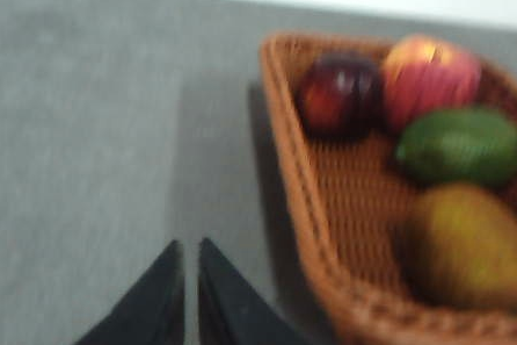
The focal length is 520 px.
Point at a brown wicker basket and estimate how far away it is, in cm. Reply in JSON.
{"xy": [339, 231], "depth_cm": 30.7}
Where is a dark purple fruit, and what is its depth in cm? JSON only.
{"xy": [339, 94], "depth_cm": 36.3}
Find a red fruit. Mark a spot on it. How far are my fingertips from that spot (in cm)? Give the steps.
Where the fingertips would meet: at (196, 255), depth ≈ 12.3 cm
Red fruit: at (429, 80), depth ≈ 36.5 cm
Ahead = object depth - fingertip depth = 36.5 - 12.3 = 24.2 cm
Right of the fingertips ≈ 16.3 cm
Down from the fingertips ≈ -6.3 cm
Distance = √(ahead² + right² + down²) = √(24.2² + 16.3² + (-6.3)²) = 29.8 cm
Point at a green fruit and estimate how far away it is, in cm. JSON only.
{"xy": [460, 146], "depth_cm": 32.5}
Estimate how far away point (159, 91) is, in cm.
45.4
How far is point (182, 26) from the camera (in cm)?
59.9
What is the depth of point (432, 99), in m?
0.36
